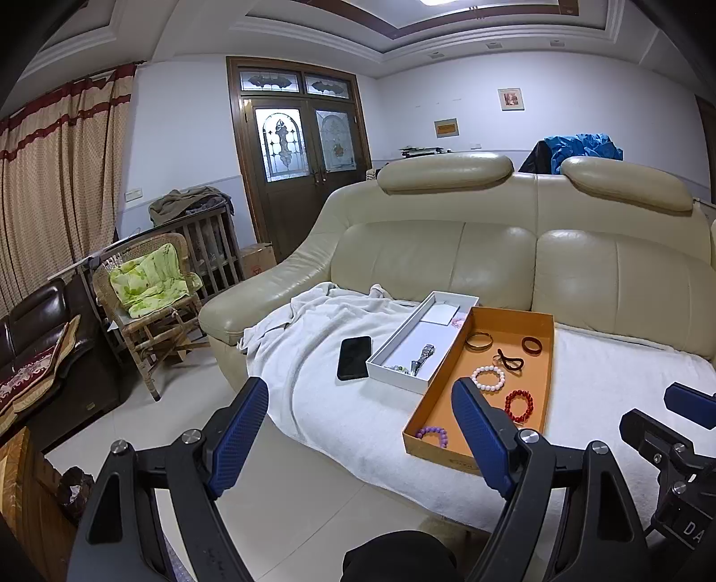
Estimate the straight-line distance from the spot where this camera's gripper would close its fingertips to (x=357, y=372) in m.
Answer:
0.45

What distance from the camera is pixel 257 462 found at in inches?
31.69

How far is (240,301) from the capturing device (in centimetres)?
87.4

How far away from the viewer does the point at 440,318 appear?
0.68 metres

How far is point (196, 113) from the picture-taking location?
6.218ft

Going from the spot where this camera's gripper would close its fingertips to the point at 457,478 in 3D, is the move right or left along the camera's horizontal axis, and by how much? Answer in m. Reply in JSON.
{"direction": "right", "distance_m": 0.150}

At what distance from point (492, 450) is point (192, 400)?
1439 mm

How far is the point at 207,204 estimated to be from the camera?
168.9cm

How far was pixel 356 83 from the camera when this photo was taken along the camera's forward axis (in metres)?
3.37

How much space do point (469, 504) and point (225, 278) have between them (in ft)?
6.87

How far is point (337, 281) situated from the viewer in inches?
40.20

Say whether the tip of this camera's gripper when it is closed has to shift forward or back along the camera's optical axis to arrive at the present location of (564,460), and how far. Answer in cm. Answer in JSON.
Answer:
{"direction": "back", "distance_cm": 7.5}

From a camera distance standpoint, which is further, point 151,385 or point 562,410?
point 151,385

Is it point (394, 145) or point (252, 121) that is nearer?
point (252, 121)

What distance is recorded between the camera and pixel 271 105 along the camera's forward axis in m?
2.54

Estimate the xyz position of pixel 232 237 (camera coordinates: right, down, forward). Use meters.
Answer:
(-0.964, -0.541, 1.939)

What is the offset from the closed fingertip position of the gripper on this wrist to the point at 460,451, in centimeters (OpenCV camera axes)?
(15.8, 18.5, 22.6)

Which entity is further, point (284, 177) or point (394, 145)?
point (394, 145)

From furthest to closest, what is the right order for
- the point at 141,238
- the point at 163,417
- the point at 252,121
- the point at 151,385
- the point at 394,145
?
the point at 394,145 > the point at 252,121 > the point at 141,238 > the point at 151,385 > the point at 163,417

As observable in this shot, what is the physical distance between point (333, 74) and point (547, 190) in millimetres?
4020

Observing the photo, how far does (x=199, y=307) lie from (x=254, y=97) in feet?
8.72

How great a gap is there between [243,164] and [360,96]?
2.49 m

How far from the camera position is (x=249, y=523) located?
58.6cm

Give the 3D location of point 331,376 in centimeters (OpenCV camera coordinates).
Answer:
(-5.4, 14.9, 58.0)

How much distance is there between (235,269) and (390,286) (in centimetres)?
159.8

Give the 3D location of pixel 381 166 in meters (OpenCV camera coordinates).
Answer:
(0.412, -2.389, 4.241)

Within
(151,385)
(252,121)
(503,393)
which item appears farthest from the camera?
(252,121)
